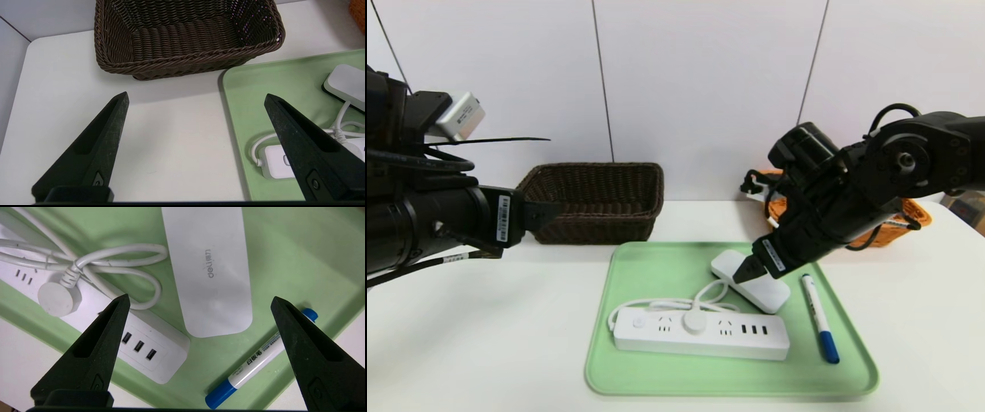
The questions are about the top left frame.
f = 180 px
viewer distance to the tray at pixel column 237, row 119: 332 millimetres
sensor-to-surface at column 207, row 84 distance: 366 millimetres
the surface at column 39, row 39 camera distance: 441 millimetres
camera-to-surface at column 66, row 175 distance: 63 millimetres
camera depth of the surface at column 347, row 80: 319 millimetres
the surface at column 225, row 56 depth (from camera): 274 millimetres
